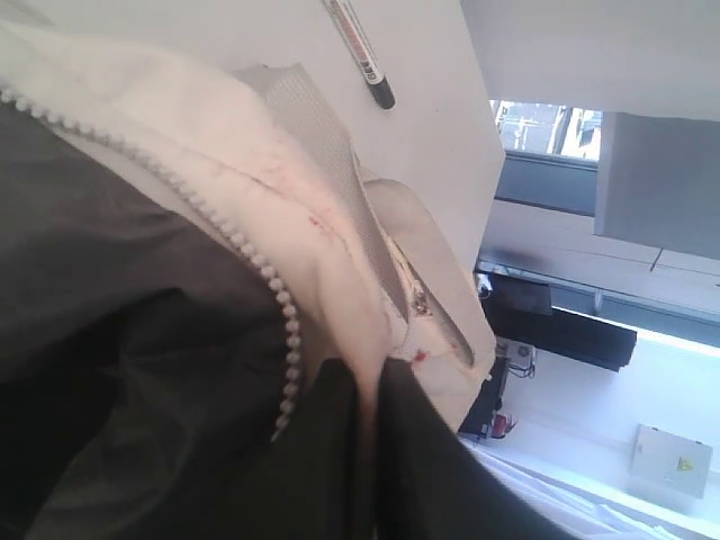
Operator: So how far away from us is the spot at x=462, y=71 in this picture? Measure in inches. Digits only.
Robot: 25.3
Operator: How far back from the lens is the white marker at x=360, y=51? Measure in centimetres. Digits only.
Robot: 39.0
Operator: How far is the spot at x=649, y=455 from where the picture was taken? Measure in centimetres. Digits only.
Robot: 361.5
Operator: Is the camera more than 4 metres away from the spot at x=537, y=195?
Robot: no
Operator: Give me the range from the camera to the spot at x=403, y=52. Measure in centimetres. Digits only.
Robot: 46.6
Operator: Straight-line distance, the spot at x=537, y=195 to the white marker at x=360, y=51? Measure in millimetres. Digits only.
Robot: 2401
